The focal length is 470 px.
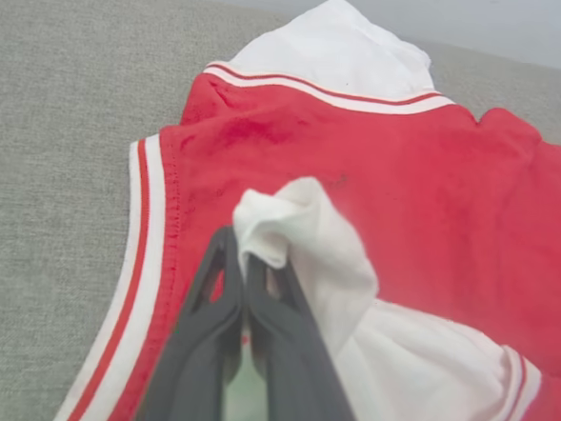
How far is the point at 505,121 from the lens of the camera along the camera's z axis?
30.6 cm

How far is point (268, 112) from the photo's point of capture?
25.1 cm

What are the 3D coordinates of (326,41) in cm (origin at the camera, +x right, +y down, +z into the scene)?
(3.1, -11.7, 32.1)

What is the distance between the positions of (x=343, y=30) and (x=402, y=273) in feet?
0.640

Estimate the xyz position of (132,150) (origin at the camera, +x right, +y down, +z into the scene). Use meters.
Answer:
(-0.073, -0.030, 0.228)

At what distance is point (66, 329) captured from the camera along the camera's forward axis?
174 millimetres

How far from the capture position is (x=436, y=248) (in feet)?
0.785

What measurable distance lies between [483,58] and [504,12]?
0.243 meters

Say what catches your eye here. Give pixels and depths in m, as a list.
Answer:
- red cloth (517,257): 0.254 m

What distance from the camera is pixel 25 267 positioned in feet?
0.601

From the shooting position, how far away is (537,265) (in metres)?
0.256

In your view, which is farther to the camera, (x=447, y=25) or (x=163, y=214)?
(x=447, y=25)

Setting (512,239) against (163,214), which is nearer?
(163,214)

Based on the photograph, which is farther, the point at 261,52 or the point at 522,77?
the point at 522,77

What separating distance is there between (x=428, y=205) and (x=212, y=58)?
6.42 inches

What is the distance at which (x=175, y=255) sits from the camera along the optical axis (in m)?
0.192

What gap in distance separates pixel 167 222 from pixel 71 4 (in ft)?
0.647

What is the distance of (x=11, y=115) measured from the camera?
0.228m
